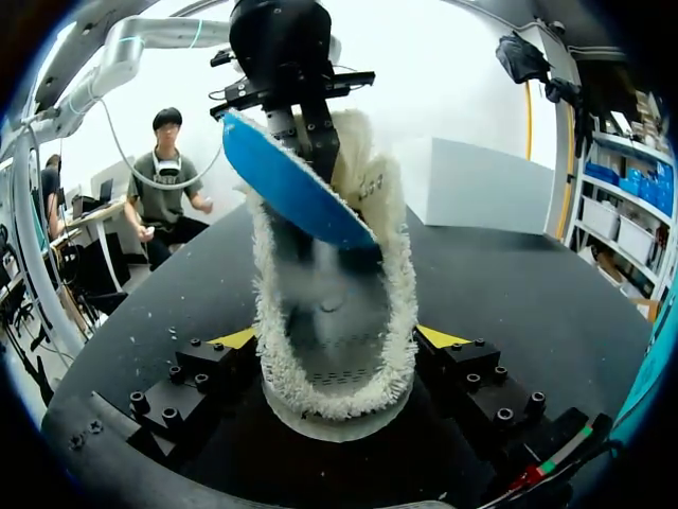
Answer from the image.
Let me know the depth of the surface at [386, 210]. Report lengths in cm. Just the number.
11.4

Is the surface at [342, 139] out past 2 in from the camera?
Yes.

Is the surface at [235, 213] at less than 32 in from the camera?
Yes.

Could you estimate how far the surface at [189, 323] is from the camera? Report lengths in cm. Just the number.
13.5

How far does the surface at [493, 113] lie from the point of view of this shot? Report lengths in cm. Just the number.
121.4

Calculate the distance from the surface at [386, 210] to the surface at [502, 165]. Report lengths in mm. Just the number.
324

